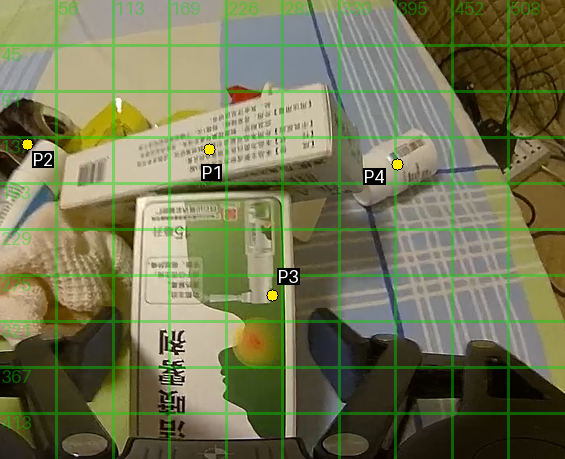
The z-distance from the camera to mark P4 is 0.22 m.
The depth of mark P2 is 0.22 m.
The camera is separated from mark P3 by 0.15 m.
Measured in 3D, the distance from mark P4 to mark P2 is 0.20 m.
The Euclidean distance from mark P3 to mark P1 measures 0.05 m.
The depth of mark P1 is 0.15 m.
